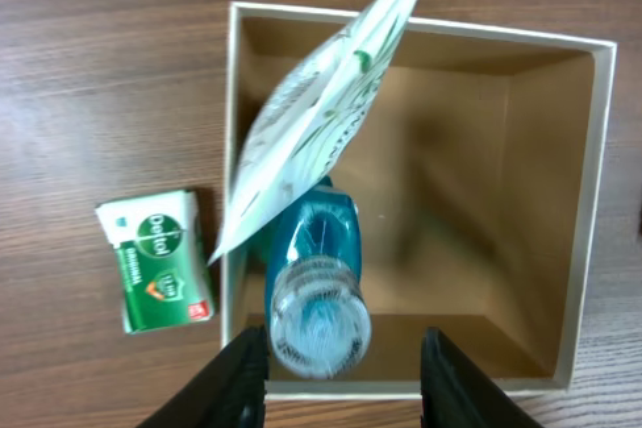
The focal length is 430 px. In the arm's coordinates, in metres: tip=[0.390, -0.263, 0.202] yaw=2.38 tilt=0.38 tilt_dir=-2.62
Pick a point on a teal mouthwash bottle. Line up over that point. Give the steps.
Teal mouthwash bottle: at (317, 315)
Spot straight below the gripper: (330, 296)
Gap right in the image ≈ -0.004 m
Gap up in the image ≈ -0.006 m
Image right, in the arm's axes = (cos(yaw), sin(yaw)) = (cos(2.38), sin(2.38)) = (-0.724, 0.690)
Image up, in the arm's axes = (-sin(yaw), cos(yaw)) = (-0.690, -0.724)
Move = gap right · image right + gap up · image up = -0.004 · (-0.724, 0.690) + (-0.006) · (-0.690, -0.724) = (0.007, 0.002) m
New position = tip + move = (0.390, -0.263) + (0.007, 0.002) = (0.397, -0.261) m
Distance to move = √(0.007² + 0.002²) = 0.007 m
Lined up to begin with (within 0.02 m)? 0.007 < 0.02, so yes
